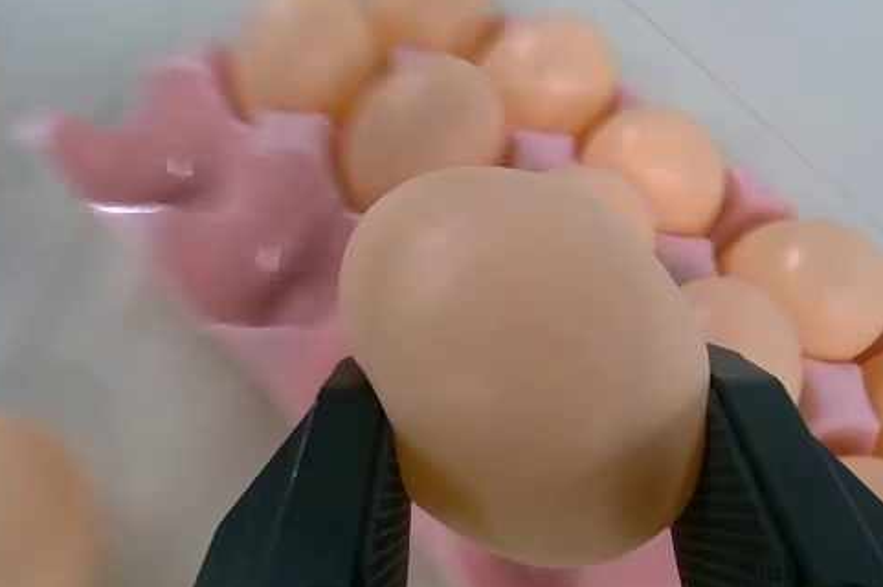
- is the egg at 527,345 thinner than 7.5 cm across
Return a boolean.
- true
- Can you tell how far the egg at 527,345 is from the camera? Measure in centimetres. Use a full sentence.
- In camera coordinates, the egg at 527,345 has a depth of 7.1 cm.
